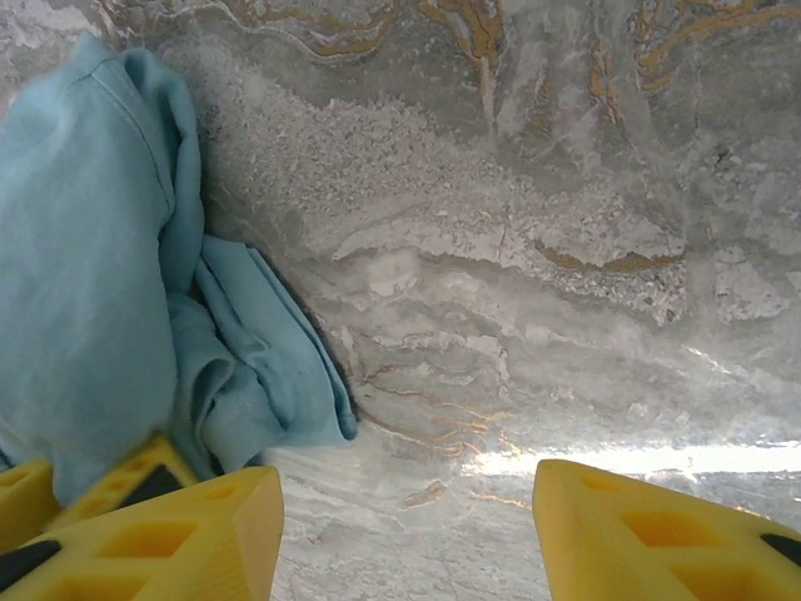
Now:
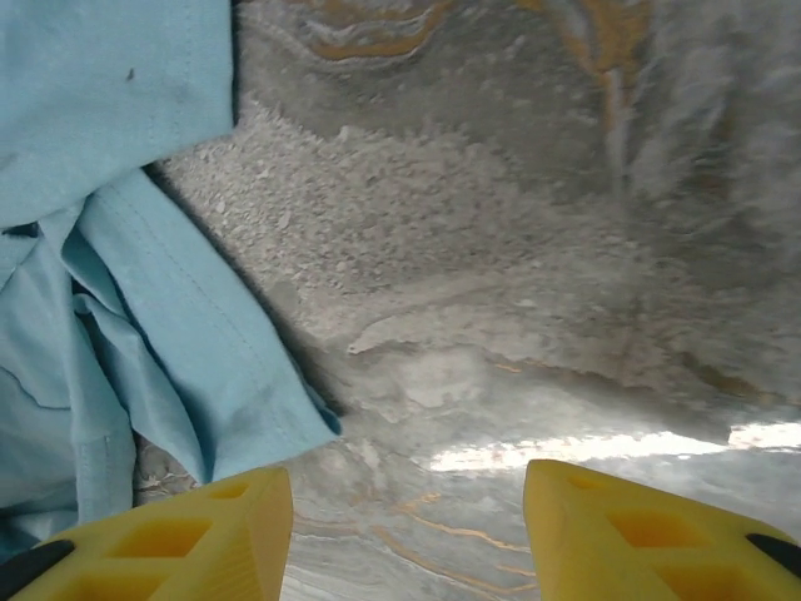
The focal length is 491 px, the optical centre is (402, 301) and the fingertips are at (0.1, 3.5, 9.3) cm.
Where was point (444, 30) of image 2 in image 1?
[390, 35]
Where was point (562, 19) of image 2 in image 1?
[455, 26]
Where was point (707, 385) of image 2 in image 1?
[550, 261]
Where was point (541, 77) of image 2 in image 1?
[445, 62]
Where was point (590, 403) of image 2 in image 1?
[483, 282]
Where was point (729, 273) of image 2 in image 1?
[555, 183]
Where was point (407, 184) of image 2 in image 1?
[369, 136]
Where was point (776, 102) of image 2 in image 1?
[571, 73]
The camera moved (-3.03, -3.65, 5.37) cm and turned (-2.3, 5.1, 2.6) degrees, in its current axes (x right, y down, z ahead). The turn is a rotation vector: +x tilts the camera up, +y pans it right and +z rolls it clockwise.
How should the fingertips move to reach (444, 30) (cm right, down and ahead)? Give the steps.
Match in image 1: (390, 35)
Lens distortion: small
With the camera's turn undone = (390, 35) rotated by (2.3, -5.1, -2.6) degrees = (332, 9)
Parallax in x = 332 - 444 = -112 px
Pixels from centre = 332 - 402 = -70 px
Depth = (focal length * move right - pixels from centre * move ahead) / parallax = (491 * (-3.03) - (-70) * 5.37) / (-112) = (-1487.73 - (-375.9)) / (-112) = -1111.83 / (-112) = 9.9 cm
Right of the camera = (x - centre x) * depth / focal length = (444 - 402) * 9.9 / 491 = 0.8 cm
Down from the camera = (y - centre y) * depth / focal length = (30 - 301) * 9.9 / 491 = -5.5 cm
From the fingertips = (right, down, depth) - fingertips = (0.8, -5.5, 9.9) - (0.1, 3.5, 9.3) = (0.7, -9.0, 0.6) cm
Would closing now pinch that exact spot? no
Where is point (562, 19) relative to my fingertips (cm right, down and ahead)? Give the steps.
Match in image 1: (455, 26)
Lens distortion: small
With the camera's turn undone = (455, 26) rotated by (2.3, -5.1, -2.6) degrees = (399, 0)
Parallax in x = 399 - 562 = -163 px
Pixels from centre = 399 - 402 = -3 px
Depth = (focal length * move right - pixels from centre * move ahead) / parallax = (491 * (-3.03) - (-3) * 5.37) / (-163) = (-1487.73 - (-16.11)) / (-163) = -1471.62 / (-163) = 9.0 cm
Right of the camera = (x - centre x) * depth / focal length = (562 - 402) * 9.0 / 491 = 2.9 cm
Down from the camera = (y - centre y) * depth / focal length = (19 - 301) * 9.0 / 491 = -5.2 cm
From the fingertips = (right, down, depth) - fingertips = (2.9, -5.2, 9.0) - (0.1, 3.5, 9.3) = (2.8, -8.7, -0.3) cm
Would closing now pinch that exact spot? no
